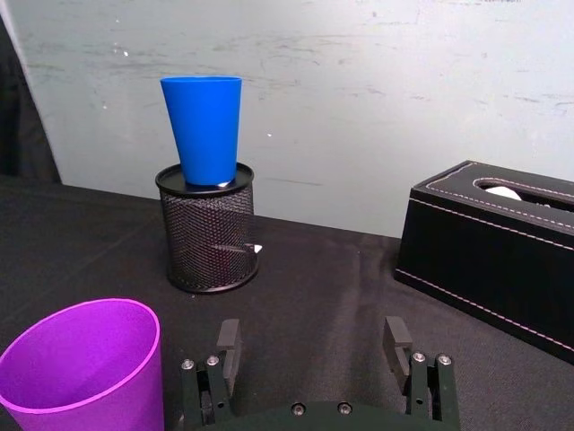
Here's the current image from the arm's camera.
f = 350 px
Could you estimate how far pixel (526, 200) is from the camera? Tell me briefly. Looks like 32.3cm.
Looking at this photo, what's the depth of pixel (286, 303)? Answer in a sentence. It's roughly 30.3cm from the lens.
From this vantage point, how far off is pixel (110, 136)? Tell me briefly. Somewhere near 83.8cm.
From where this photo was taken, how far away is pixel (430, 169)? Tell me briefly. About 62.2cm.
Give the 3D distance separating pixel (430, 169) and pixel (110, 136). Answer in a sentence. They're about 71.6cm apart.
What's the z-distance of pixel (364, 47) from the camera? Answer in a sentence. It's roughly 57.6cm from the lens.
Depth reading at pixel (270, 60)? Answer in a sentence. Pixel (270, 60) sits about 63.7cm away.
